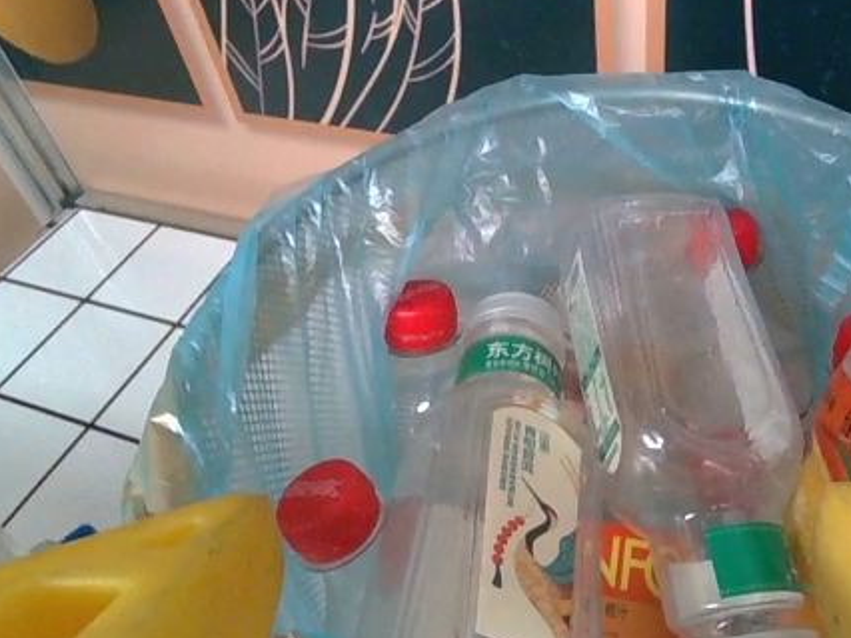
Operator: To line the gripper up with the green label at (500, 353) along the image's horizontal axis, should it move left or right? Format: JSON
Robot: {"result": "left"}
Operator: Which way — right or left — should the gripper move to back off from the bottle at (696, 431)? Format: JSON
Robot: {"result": "left"}
